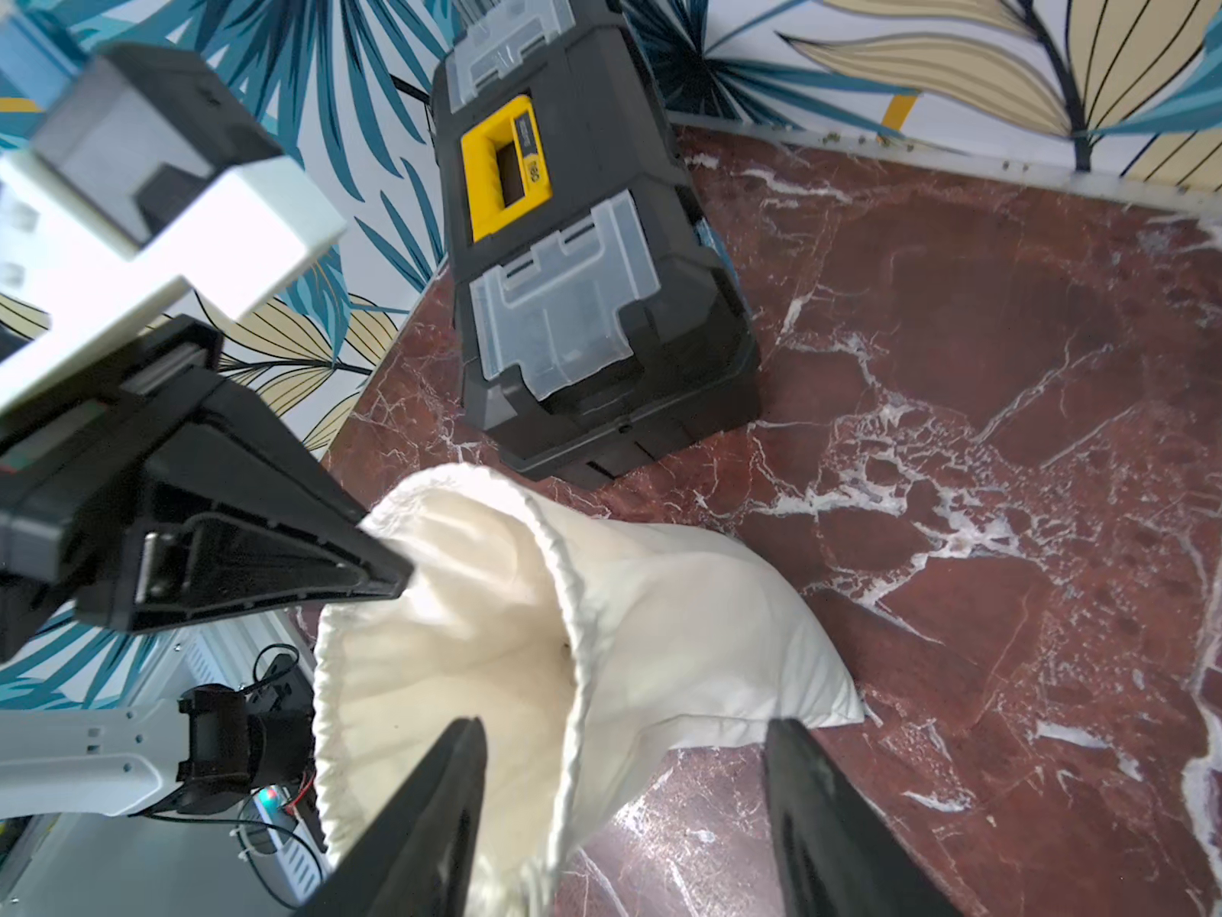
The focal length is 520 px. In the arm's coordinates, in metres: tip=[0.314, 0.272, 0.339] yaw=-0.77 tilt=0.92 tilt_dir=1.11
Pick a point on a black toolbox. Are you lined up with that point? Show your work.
Black toolbox: pixel (597, 372)
Going straight down, the gripper lands at: (756, 708)
Offset right in the image ≈ -0.084 m
Offset up in the image ≈ 0.180 m
Image right, in the arm's axes = (cos(yaw), sin(yaw)) = (cos(-0.77), sin(-0.77)) = (0.718, -0.696)
Image up, in the arm's axes = (-sin(yaw), cos(yaw)) = (0.696, 0.718)
Move = offset right × image right + offset up × image up = -0.084 × (0.718, -0.696) + 0.180 × (0.696, 0.718) = (0.065, 0.188) m
Goal = tip + move = (0.314, 0.272) + (0.065, 0.188) = (0.379, 0.460) m
Distance to move = √(0.065² + 0.188²) = 0.199 m
Lined up (within 0.02 m)? 0.199 ≥ 0.02, so no
